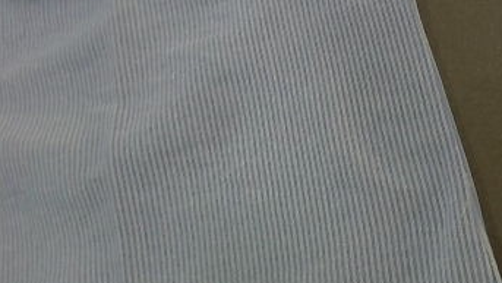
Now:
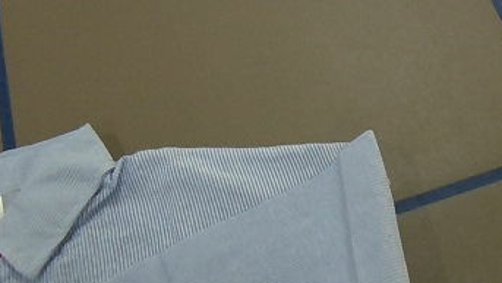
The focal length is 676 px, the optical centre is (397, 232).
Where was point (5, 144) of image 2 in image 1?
out of view
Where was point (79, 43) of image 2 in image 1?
out of view
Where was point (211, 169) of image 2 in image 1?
out of view
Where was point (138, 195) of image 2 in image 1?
out of view
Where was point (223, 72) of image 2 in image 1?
out of view
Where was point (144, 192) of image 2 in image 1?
out of view
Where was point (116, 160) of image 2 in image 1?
out of view
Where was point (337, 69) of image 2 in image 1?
out of view
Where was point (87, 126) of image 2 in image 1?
out of view
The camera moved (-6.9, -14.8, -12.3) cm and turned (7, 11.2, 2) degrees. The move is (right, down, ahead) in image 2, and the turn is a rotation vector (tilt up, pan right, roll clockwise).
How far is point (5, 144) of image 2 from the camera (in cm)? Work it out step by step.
Same point in image 1: out of view, so can't triangulate
Depth ≈ 51.0 cm
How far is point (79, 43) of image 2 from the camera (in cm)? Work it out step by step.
Same point in image 1: out of view, so can't triangulate
Depth ≈ 54.7 cm
